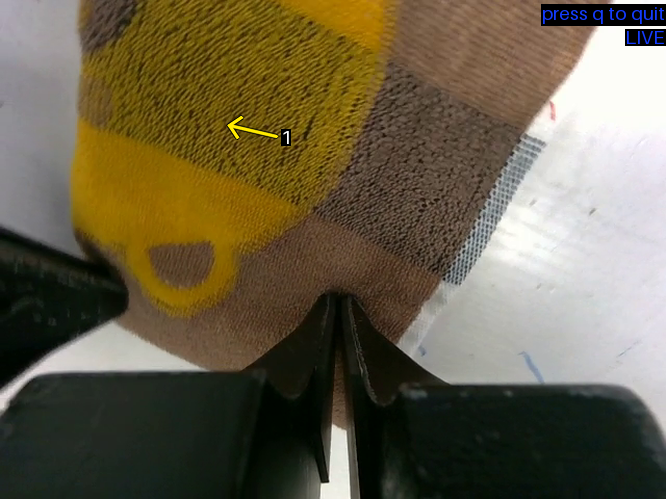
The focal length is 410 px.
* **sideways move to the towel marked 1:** 3.2 centimeters left
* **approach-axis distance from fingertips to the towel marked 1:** 2.6 centimeters
